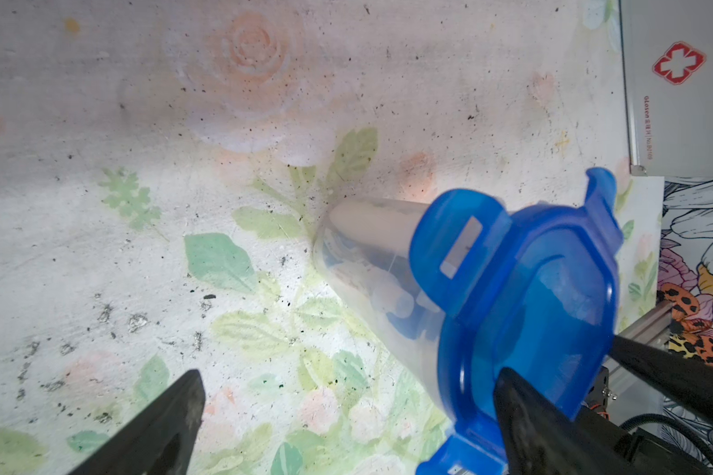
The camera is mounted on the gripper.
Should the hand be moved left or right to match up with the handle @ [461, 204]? Should be right.
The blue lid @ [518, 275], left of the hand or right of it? Going by the photo, right.
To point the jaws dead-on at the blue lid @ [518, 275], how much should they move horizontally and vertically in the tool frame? Move 52 millimeters right and 30 millimeters up.
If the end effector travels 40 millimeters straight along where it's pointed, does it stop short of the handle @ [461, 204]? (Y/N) N
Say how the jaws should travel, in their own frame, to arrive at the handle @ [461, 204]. Go 32 millimeters right, 52 millimeters up and 17 millimeters forward.
